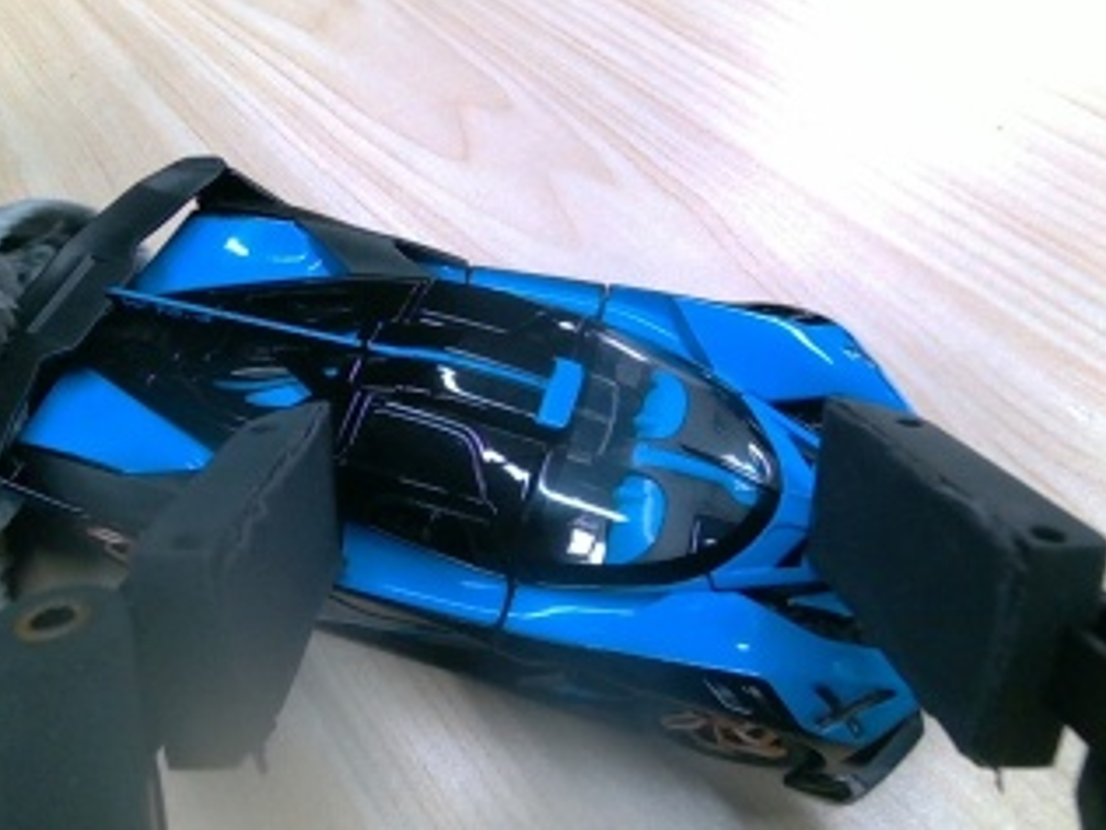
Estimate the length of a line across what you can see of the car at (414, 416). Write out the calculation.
Real size ≈ 12.5 cm
Opposite edges: (34, 286), (802, 549)
Size in pixels = sqrt((802 - 34)^2 + (549 - 286)^2) = 812 px
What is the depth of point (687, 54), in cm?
21.2
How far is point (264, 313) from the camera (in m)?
0.12
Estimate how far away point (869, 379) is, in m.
0.12
